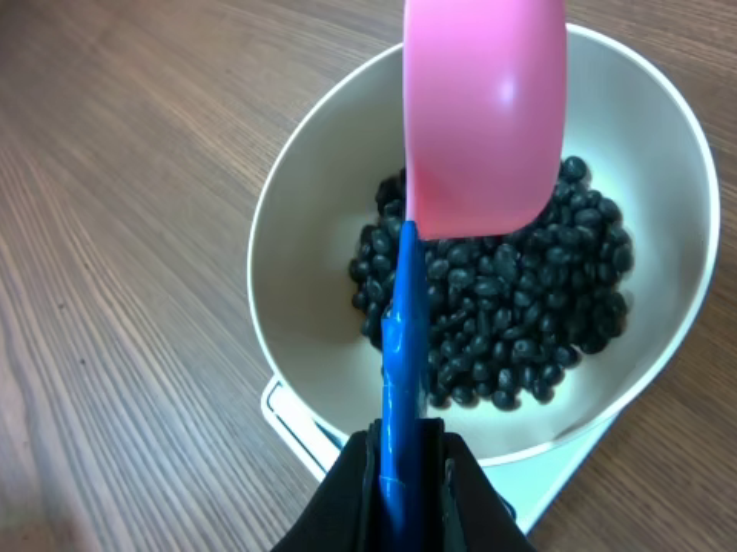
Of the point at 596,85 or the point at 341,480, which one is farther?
the point at 596,85

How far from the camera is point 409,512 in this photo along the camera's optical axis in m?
0.07

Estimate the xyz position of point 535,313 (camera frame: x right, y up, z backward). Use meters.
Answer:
(0.068, -0.015, -0.197)

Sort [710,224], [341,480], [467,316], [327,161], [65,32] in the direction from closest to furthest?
[341,480]
[710,224]
[467,316]
[327,161]
[65,32]

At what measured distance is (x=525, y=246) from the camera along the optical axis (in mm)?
203

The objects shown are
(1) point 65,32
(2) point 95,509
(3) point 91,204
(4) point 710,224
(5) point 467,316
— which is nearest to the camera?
(4) point 710,224

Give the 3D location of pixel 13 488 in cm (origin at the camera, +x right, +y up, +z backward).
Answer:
(-26.1, -15.7, -38.8)

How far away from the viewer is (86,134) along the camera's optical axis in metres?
0.49

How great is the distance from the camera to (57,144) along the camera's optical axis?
1.677ft

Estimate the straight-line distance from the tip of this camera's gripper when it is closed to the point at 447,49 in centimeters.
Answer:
8.5

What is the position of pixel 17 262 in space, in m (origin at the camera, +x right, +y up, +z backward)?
(-0.318, 0.012, -0.478)

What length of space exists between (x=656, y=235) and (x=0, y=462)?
0.48 metres

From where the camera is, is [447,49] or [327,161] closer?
[447,49]

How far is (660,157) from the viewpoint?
165 millimetres

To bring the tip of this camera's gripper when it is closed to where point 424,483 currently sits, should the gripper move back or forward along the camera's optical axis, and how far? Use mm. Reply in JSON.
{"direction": "back", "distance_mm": 20}

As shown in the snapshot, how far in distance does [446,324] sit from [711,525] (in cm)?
13.6

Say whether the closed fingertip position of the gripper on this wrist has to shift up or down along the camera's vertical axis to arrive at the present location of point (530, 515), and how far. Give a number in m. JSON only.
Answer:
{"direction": "down", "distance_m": 0.066}

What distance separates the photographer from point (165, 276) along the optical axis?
15.07 inches

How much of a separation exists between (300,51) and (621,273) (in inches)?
12.08

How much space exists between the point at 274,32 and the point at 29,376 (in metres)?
0.34

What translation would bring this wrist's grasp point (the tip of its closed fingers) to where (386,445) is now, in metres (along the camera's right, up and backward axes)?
(-0.005, 0.009, 0.018)

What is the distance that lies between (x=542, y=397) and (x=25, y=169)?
1.810ft

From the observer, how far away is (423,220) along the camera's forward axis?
0.392 ft

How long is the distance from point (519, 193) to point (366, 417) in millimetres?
106

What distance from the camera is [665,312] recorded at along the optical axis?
0.507ft

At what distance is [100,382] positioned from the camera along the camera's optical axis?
0.38 metres

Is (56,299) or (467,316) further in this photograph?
(56,299)
